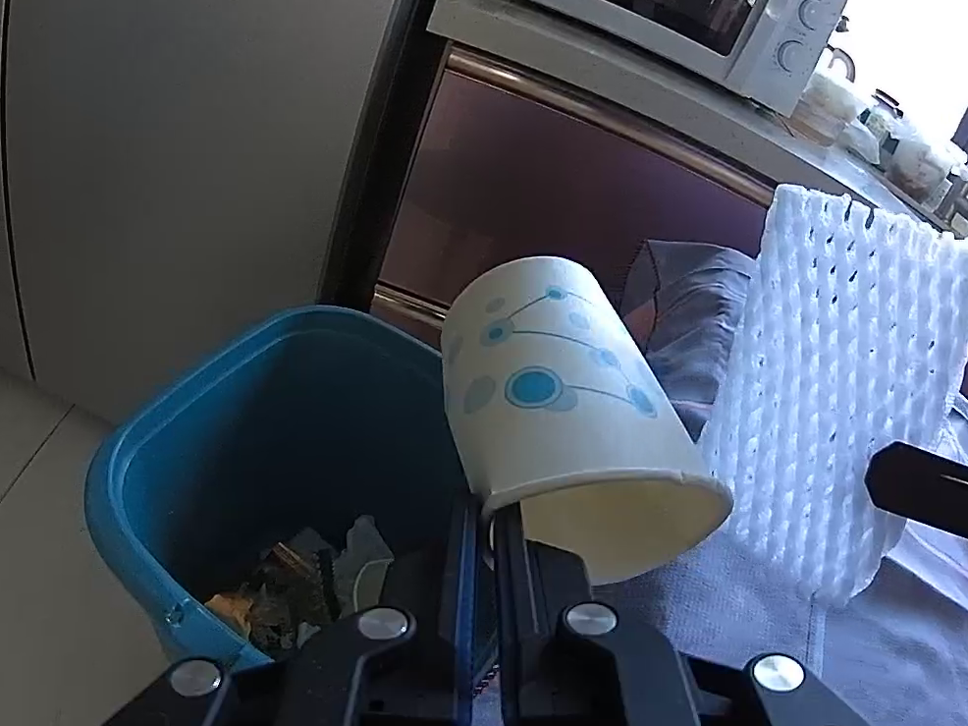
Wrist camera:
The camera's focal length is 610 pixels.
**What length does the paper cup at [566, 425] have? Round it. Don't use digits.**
four inches

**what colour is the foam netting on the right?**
the foam netting is white.

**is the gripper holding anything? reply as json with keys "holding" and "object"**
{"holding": true, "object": "paper cup"}

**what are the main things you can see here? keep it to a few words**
bin, paper cup, white foam netting, microwave, cabinets, jars

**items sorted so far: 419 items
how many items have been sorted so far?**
419 items

